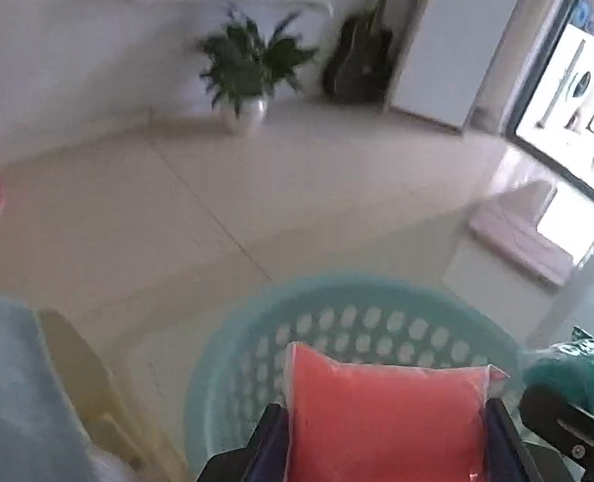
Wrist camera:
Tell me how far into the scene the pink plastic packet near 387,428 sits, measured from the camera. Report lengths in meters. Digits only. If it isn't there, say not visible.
0.105
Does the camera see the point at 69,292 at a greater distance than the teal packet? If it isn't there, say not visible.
yep
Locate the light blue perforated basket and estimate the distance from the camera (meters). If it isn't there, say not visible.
235,352, 0.258 meters
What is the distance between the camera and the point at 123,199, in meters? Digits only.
1.403
